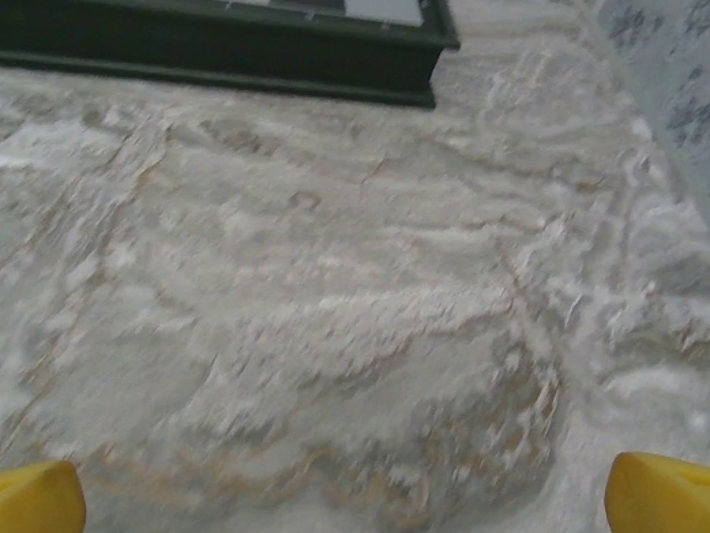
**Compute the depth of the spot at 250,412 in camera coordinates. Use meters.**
Somewhere near 0.196 meters.

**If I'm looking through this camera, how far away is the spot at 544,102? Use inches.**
Estimated at 13.4 inches.

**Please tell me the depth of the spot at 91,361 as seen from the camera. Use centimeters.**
19.4 centimeters, roughly.

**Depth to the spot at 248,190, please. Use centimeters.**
Estimated at 25.3 centimeters.

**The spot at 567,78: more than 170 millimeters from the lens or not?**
Yep.

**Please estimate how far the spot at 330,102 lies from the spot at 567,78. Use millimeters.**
My estimate is 171 millimeters.

